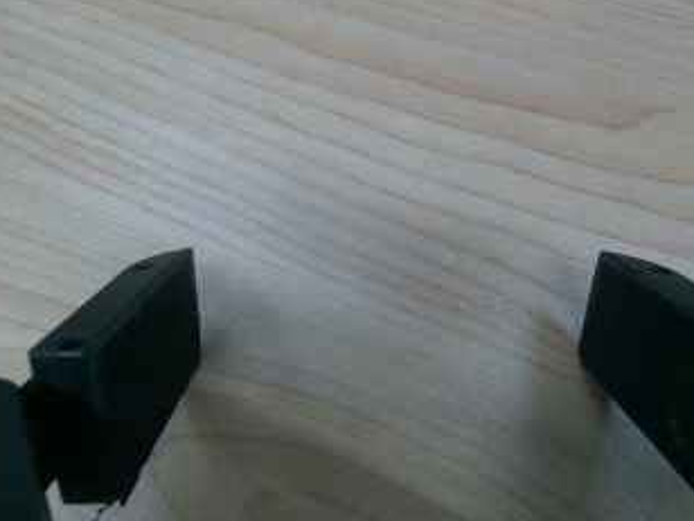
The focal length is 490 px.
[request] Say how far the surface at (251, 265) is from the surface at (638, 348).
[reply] Approx. 7.6 cm.
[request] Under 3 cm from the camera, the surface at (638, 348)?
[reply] No.
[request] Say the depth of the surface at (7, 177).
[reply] Approx. 12.2 cm.
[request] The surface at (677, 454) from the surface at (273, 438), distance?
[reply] Approx. 6.5 cm.
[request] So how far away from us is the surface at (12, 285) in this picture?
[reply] Approx. 10.8 cm.
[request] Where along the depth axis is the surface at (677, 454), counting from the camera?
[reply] Approx. 6.8 cm.
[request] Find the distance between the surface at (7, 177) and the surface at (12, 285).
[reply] Approx. 3.2 cm.
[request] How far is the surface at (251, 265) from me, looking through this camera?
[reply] Approx. 11.1 cm.
